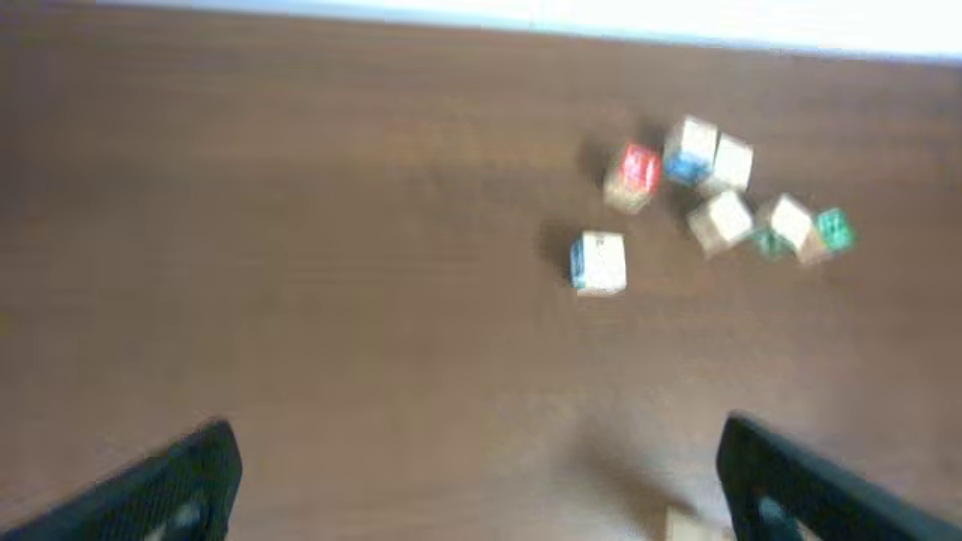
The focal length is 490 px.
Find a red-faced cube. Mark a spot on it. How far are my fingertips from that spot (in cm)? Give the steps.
Where the fingertips would meet: at (477, 444), depth ≈ 9.5 cm
Red-faced cube: at (633, 178), depth ≈ 37.5 cm
Ahead = object depth - fingertip depth = 37.5 - 9.5 = 28.0 cm
Right of the fingertips ≈ 11.7 cm
Down from the fingertips ≈ -10.6 cm
Straight-line distance = sqrt(ahead^2 + right^2 + down^2) = sqrt(28.0^2 + 11.7^2 + (-10.6)^2) = 32.1 cm
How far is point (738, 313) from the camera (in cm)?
39.3
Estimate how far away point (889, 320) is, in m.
0.418
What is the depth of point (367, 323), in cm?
33.8
